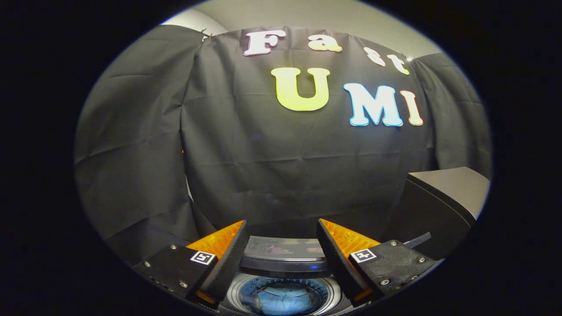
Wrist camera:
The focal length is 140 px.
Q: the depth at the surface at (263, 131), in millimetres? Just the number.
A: 675
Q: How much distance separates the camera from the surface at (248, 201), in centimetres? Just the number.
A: 72.0
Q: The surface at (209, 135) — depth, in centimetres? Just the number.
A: 60.5
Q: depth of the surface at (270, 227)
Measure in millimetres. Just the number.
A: 778
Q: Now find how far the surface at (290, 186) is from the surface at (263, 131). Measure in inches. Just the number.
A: 13.9
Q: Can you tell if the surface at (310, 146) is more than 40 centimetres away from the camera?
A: yes
